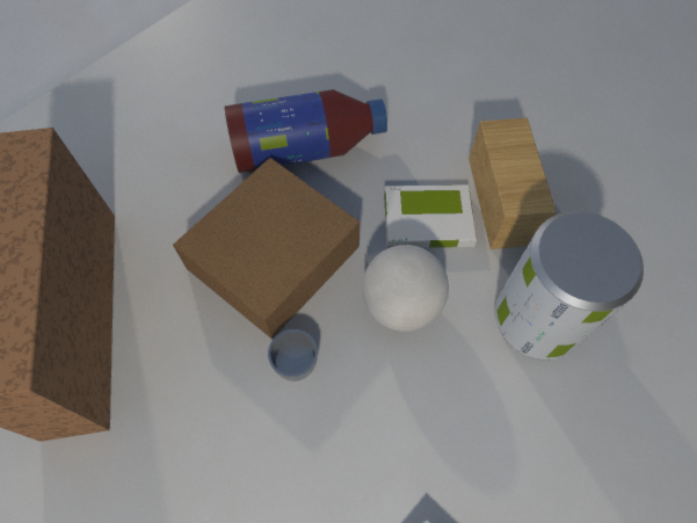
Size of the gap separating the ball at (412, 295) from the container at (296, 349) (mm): 47
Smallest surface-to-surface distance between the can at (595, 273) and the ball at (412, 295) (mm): 43
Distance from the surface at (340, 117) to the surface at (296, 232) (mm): 113
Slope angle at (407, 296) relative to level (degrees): 35
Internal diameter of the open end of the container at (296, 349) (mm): 33
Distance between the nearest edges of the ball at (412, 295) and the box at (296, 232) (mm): 28
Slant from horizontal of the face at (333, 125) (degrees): 44
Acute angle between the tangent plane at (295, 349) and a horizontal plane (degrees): 1
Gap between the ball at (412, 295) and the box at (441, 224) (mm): 24
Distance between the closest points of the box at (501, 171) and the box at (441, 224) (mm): 9
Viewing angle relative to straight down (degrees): 27
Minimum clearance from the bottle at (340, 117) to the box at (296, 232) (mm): 7
